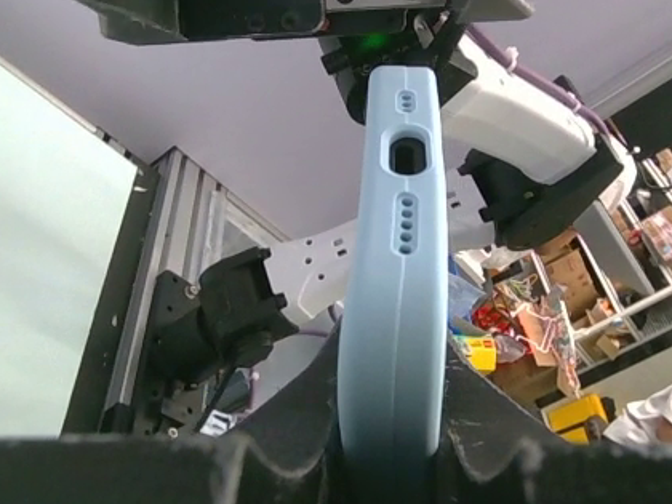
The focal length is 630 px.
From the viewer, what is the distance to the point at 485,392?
8.8 centimetres

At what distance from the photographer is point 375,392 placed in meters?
0.068

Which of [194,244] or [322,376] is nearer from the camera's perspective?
[322,376]

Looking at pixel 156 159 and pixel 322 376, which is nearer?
pixel 322 376

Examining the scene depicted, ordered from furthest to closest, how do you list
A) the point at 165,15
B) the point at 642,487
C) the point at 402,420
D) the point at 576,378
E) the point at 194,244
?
the point at 576,378, the point at 194,244, the point at 165,15, the point at 402,420, the point at 642,487

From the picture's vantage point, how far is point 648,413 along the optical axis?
7.768 ft

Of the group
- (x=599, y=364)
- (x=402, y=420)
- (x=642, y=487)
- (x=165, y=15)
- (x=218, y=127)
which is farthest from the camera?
(x=599, y=364)

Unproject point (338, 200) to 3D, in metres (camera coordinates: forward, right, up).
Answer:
(0.920, 0.005, 0.075)

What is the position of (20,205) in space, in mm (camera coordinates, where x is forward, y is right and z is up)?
(582, -278, 41)

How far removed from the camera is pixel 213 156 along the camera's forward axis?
2.777ft

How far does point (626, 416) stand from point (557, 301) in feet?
4.997

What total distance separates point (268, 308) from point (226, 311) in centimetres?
3.9

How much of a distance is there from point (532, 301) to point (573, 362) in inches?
18.15

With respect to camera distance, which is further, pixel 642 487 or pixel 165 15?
pixel 165 15

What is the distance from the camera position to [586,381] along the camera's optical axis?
14.080 feet

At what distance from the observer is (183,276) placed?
27.67 inches

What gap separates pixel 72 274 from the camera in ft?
1.930

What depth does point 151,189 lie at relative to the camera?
0.753m

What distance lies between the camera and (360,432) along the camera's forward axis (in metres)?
0.075

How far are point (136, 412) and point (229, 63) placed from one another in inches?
16.46

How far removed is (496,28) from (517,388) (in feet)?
11.376

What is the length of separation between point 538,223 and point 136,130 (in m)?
0.532

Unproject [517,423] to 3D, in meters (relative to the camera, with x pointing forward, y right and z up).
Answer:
(0.078, 0.023, -0.022)
